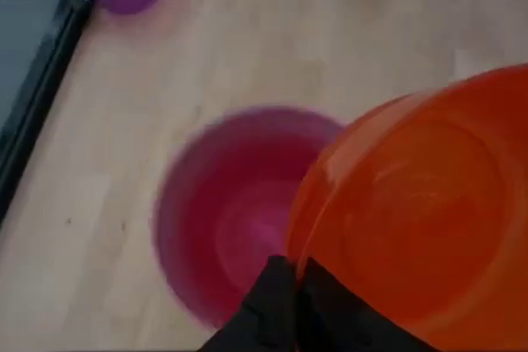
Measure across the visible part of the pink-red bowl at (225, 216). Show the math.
Physical size ≈ 15.6 cm
Opposite edges: (182, 300), (276, 107)
Apparent size = √((276 - 182)² + (300 - 107)²) = 215 px
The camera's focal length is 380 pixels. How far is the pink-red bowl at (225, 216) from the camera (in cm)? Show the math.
Distance = focal length · physical size / apparent size = 380 · 15.6 / 215 = 27.6 cm
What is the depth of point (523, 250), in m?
0.145
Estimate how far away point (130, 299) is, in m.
0.369
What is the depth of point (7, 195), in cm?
44.5
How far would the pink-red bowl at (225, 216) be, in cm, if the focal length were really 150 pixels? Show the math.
Distance = focal length · physical size / apparent size = 150 · 15.6 / 215 = 10.9 cm
